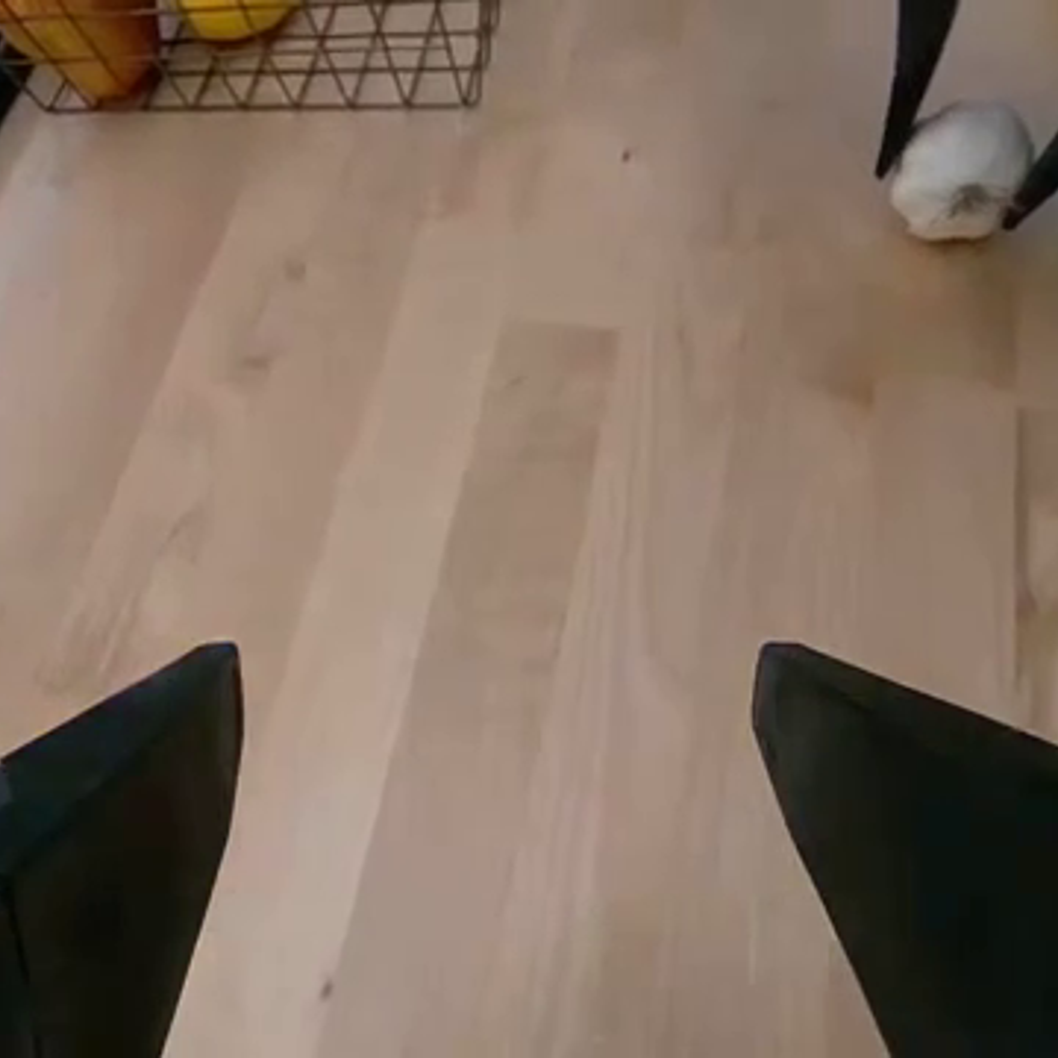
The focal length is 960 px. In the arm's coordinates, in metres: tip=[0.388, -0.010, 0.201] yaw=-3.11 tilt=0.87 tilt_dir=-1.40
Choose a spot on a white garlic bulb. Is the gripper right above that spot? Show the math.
White garlic bulb: pixel (965, 163)
Where the gripper would land: (558, 932)
Gap right in the picture ≈ 0.164 m
Gap up in the picture ≈ 0.244 m
Picture right, in the arm's axes = (cos(yaw), sin(yaw)) = (cos(-3.11), sin(-3.11)) = (-1.000, -0.032)
Picture up, in the arm's axes = (-sin(yaw), cos(yaw)) = (0.032, -1.000)
Move = gap right × picture right + gap up × picture up = 0.164 × (-1.000, -0.032) + 0.244 × (0.032, -1.000) = (-0.156, -0.249) m
New position = tip + move = (0.388, -0.010) + (-0.156, -0.249) = (0.232, -0.259) m
Length of the move = √((-0.156)² + (-0.249)²) = 0.294 m
Lined up (within 0.02 m)? 0.294 ≥ 0.02, so no
